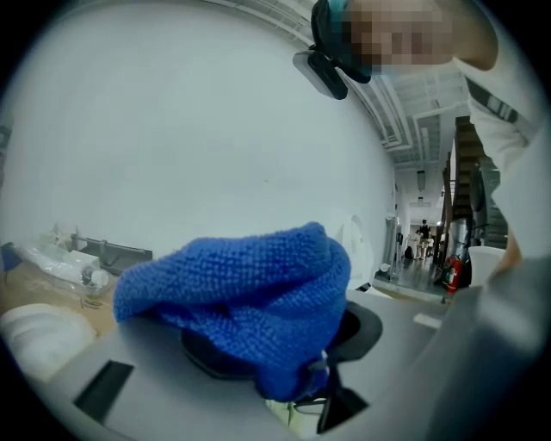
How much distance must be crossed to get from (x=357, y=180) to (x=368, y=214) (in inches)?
17.14

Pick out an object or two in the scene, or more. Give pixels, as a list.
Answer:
- blue cloth (241, 293)

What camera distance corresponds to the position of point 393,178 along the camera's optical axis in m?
2.108

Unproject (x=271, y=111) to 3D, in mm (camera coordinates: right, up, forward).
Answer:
(-28, 573, 570)

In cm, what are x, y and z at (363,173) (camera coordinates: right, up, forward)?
(90.5, 48.2, 116.6)

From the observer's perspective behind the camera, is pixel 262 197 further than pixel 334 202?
No

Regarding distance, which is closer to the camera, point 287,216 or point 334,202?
point 287,216

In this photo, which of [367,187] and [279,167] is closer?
[279,167]

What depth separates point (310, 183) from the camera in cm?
72.1

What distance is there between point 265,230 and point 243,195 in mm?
182

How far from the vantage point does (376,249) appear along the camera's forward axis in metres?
1.489

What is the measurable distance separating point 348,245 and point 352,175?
642 millimetres

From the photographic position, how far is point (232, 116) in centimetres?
46.9

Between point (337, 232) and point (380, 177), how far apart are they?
146.7 cm

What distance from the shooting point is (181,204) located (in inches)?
15.54

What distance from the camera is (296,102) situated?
66.0 centimetres

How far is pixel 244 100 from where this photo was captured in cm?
48.9

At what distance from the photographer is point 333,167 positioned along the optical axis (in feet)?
2.803
